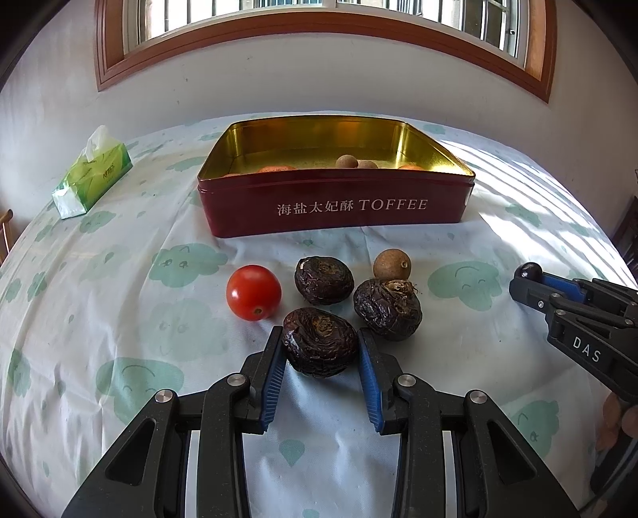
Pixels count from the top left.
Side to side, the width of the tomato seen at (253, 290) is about 3.0 centimetres.
